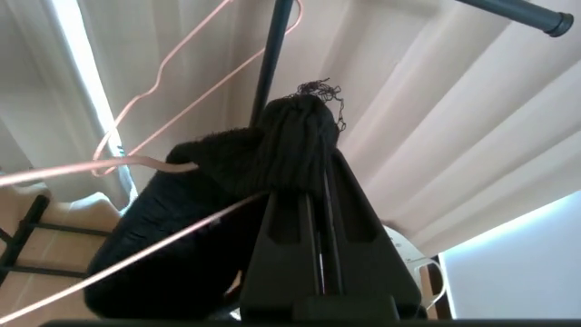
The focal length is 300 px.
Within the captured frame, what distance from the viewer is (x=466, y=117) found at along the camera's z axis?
27.42 inches

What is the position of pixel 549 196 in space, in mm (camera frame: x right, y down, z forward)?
(871, 102, 942)

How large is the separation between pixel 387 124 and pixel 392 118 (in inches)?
0.98

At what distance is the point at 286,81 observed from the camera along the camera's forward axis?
27.28 inches

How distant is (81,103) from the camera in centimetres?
75.8

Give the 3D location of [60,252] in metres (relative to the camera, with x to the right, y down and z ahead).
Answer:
(-0.880, 0.339, 1.113)

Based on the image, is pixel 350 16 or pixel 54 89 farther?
pixel 54 89

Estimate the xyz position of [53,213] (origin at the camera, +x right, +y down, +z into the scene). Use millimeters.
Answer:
(-968, 199, 1186)

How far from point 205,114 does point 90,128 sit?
35.8cm

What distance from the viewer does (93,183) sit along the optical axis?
42.79 inches

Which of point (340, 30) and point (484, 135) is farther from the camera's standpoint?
point (484, 135)

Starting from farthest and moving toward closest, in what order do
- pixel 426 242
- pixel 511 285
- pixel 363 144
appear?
pixel 426 242, pixel 511 285, pixel 363 144

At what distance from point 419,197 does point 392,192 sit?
105mm

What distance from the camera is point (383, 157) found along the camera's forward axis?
836mm

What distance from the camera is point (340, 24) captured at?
0.568 metres

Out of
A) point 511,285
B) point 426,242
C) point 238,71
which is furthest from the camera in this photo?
point 426,242

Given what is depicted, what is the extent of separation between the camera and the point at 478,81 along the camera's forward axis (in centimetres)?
61.2

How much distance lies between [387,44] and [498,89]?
281 mm

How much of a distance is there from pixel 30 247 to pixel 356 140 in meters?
1.267

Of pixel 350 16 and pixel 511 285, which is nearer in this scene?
pixel 350 16

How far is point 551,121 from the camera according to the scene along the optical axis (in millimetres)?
681

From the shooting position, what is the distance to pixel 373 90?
0.654 metres

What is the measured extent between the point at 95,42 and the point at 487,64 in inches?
32.15
